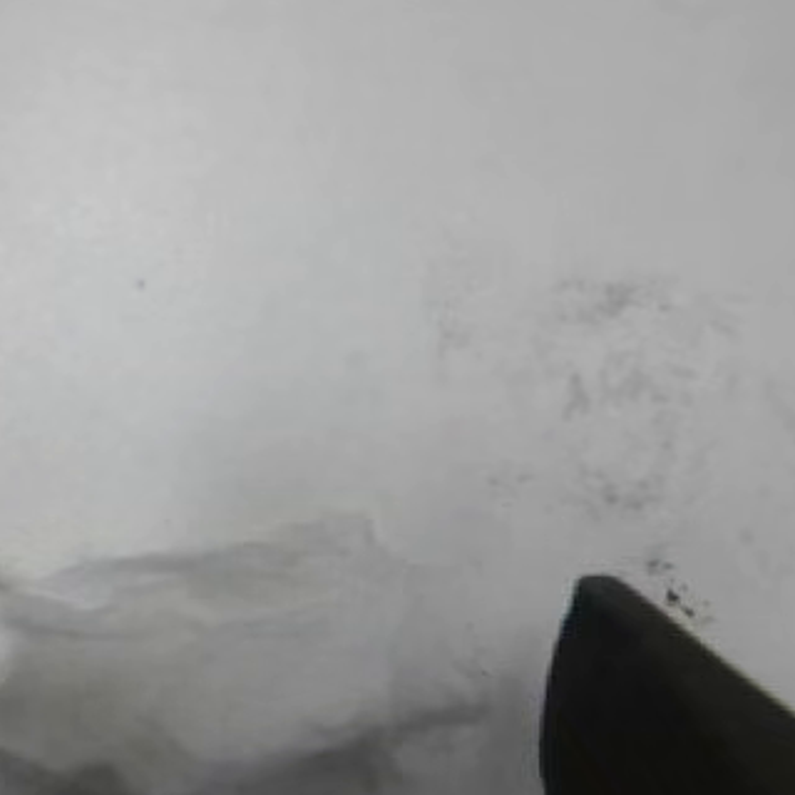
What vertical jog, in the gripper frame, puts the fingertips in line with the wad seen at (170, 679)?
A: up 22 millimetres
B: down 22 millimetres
B
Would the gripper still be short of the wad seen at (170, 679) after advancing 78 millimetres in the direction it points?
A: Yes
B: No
B
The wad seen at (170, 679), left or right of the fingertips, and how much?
Left 8 millimetres.
